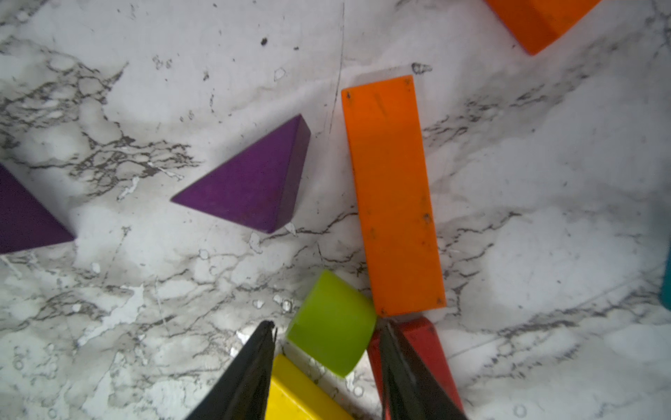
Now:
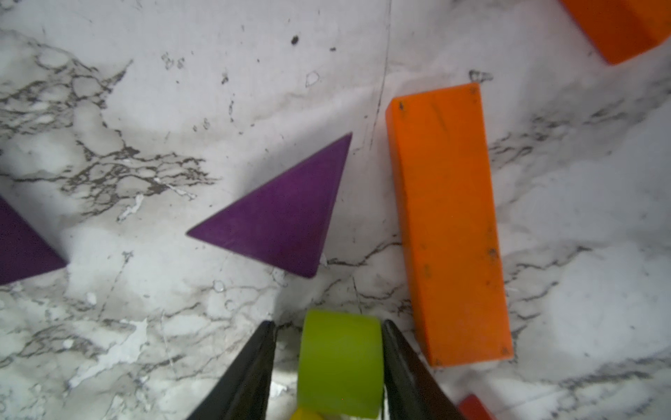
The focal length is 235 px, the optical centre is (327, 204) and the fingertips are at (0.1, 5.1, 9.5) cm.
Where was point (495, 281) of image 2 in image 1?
[429, 241]
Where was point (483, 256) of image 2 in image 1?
[419, 220]
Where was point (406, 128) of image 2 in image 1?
[353, 114]
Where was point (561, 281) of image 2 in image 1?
[496, 242]
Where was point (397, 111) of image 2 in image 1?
[346, 99]
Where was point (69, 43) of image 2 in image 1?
[75, 49]
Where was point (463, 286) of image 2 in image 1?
[403, 245]
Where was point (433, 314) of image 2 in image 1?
[379, 269]
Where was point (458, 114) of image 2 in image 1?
[395, 102]
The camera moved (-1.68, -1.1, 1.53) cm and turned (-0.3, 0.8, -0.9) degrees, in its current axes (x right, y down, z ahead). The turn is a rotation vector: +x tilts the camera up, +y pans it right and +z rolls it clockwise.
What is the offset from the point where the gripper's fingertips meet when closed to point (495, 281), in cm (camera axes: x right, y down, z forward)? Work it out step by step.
In image 1: (429, 241)
Lens distortion: small
Without the rotation = (429, 241) rotated by (0.3, -0.8, 0.9) degrees = (424, 241)
Parallax in x = 424 − 495 = -71 px
Pixels from centre = 424 − 327 = 97 px
Depth = (focal length × move right − pixels from centre × move ahead) ÷ parallax = (235 × (-1.68) − 97 × 1.53) ÷ (-71) = (-394.8 − 148.41) ÷ (-71) = -543.21 ÷ (-71) = 7.7 cm
Right of the camera ≈ 5.5 cm
Down from the camera ≈ 2.3 cm
Offset = (right, down, depth) − fingertips = (5.5, 2.3, 7.7) − (0.1, 5.1, 9.5) = (5.4, -2.8, -1.8) cm
Is that point where the fingertips would close? no
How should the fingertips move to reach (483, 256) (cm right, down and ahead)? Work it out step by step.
In image 1: (419, 220)
Lens distortion: small
Without the rotation = (419, 220) rotated by (0.3, -0.8, 0.9) degrees = (415, 220)
Parallax in x = 415 − 483 = -68 px
Pixels from centre = 415 − 327 = 88 px
Depth = (focal length × move right − pixels from centre × move ahead) ÷ parallax = (235 × (-1.68) − 88 × 1.53) ÷ (-68) = (-394.8 − 134.64) ÷ (-68) = -529.44 ÷ (-68) = 7.8 cm
Right of the camera = (x − centre x) × depth ÷ focal length = (483 − 327) × 7.8 ÷ 235 = 5.2 cm
Down from the camera = (y − centre y) × depth ÷ focal length = (256 − 204) × 7.8 ÷ 235 = 1.7 cm
Offset = (right, down, depth) − fingertips = (5.2, 1.7, 7.8) − (0.1, 5.1, 9.5) = (5.1, -3.4, -1.7) cm
Is that point where the fingertips would close? no
